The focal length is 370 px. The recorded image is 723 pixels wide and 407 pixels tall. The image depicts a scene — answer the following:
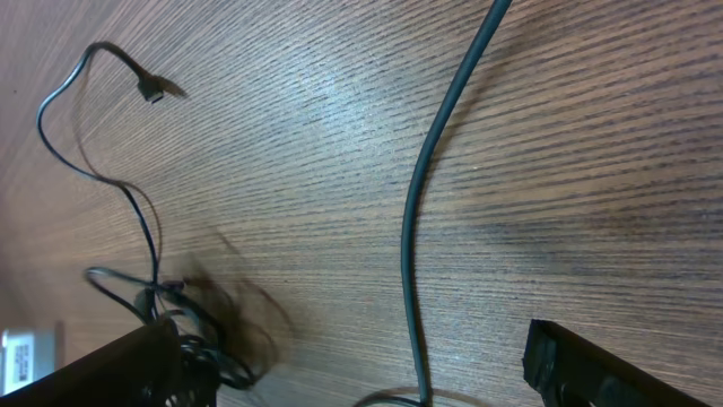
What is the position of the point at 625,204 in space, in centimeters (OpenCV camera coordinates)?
(7.6, 0.0, 10.3)

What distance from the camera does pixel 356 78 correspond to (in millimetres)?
138

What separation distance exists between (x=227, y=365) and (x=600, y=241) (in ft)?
0.824

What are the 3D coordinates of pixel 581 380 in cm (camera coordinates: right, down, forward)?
(4.6, 3.7, 7.5)

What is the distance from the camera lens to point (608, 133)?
101 mm

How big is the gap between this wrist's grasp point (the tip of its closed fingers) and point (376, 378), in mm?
106

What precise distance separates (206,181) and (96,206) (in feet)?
0.578

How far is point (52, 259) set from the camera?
0.449 meters

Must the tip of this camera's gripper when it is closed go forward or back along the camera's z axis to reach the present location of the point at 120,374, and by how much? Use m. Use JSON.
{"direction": "back", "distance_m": 0.023}

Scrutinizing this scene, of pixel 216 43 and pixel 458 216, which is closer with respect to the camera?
pixel 458 216

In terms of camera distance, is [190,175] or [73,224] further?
[73,224]

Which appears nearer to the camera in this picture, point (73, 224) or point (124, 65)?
point (124, 65)

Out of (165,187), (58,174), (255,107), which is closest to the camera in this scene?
(255,107)

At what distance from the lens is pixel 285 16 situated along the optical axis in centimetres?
14.7

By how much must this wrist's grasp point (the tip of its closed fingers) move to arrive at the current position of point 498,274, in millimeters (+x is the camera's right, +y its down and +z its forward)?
(51, -9, 37)

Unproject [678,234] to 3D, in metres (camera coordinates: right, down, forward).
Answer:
(0.087, 0.009, 0.099)

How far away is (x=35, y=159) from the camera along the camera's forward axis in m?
0.369

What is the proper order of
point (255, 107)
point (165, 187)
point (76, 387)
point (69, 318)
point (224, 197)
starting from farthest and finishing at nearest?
point (69, 318), point (165, 187), point (224, 197), point (255, 107), point (76, 387)

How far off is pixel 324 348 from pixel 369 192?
10.1 centimetres

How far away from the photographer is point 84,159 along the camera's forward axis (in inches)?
11.87

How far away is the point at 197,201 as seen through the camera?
0.739 feet

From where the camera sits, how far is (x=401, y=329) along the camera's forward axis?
16.5 cm

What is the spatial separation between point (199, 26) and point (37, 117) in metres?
0.258

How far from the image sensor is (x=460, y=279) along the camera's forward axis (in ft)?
0.462

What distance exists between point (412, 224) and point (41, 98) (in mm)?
353

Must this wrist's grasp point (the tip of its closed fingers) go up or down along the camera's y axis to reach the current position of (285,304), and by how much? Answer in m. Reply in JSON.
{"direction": "down", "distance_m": 0.023}

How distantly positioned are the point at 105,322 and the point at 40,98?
0.806 feet
